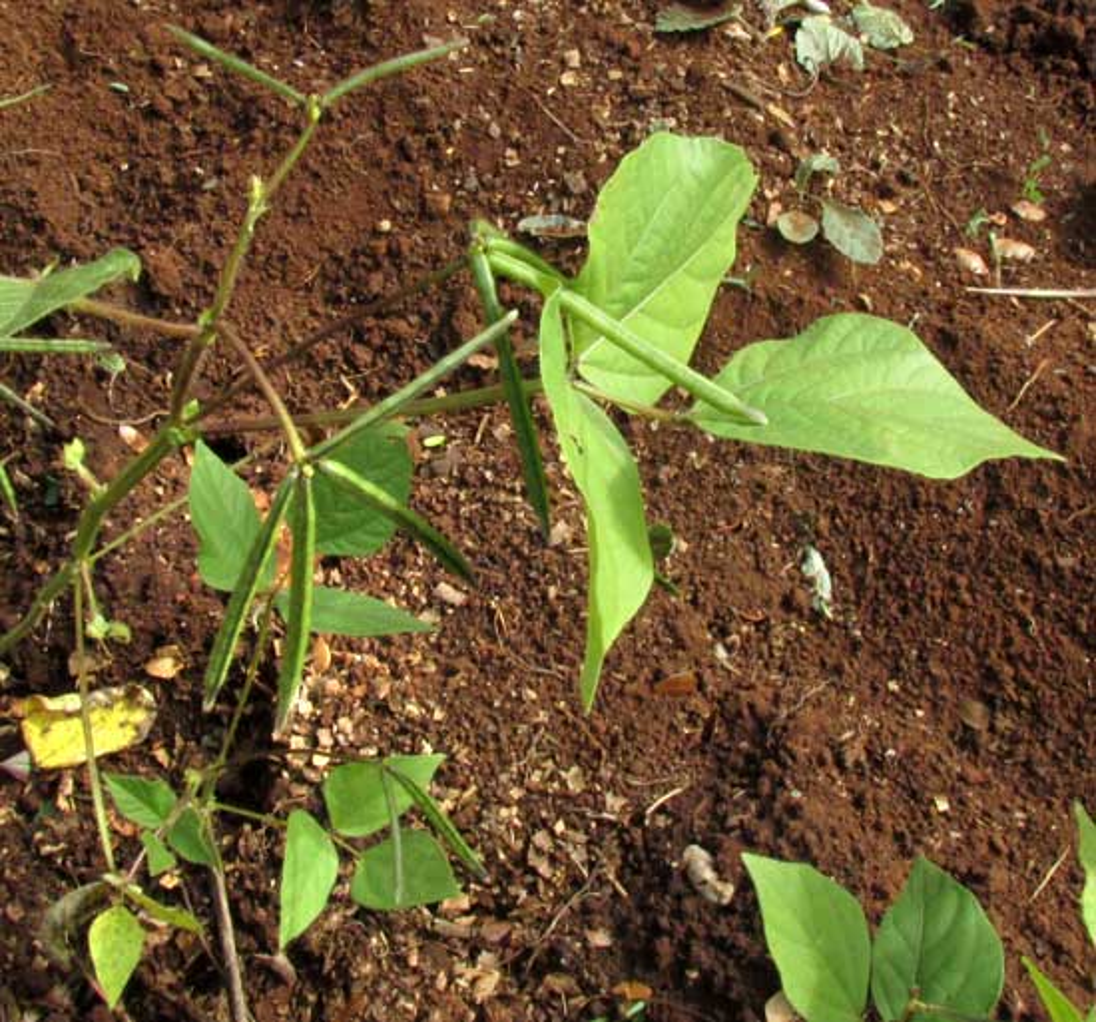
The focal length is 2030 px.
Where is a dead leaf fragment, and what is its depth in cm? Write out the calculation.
Location: (68, 728)
Edge pixels: (22, 736), (154, 710)
Size in pixels = sqrt((154 - 22)^2 + (736 - 710)^2) = 135 px
Physical size: about 3.2 cm
Depth = focal length * physical size / size in pixels = 2030 * 3.2 / 135 = 48.1 cm
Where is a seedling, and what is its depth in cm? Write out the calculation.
Location: (833, 218)
Edge pixels: (796, 170), (873, 261)
Size in pixels = sqrt((873 - 796)^2 + (261 - 170)^2) = 119 px
Physical size: about 3.4 cm
Depth = focal length * physical size / size in pixels = 2030 * 3.4 / 119 = 58.0 cm
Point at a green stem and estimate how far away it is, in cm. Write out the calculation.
Location: (88, 730)
Edge pixels: (74, 580), (108, 871)
Size in pixels = sqrt((108 - 74)^2 + (871 - 580)^2) = 293 px
Physical size: about 6.3 cm
Depth = focal length * physical size / size in pixels = 2030 * 6.3 / 293 = 43.6 cm
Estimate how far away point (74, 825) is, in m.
0.485
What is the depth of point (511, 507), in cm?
53.1
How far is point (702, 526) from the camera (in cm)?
53.2
